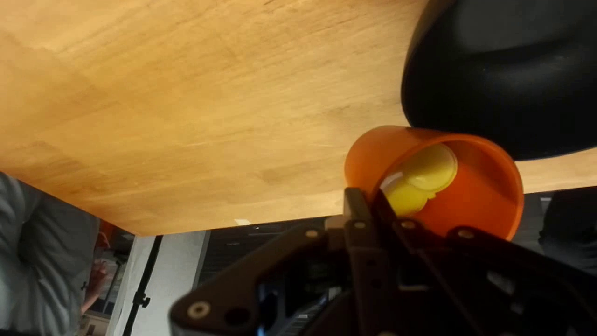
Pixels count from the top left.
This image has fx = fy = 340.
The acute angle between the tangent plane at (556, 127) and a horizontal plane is 74 deg.
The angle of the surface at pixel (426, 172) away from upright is 41 deg.
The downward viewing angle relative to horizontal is 33 deg.
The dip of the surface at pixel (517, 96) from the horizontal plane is 56 deg.
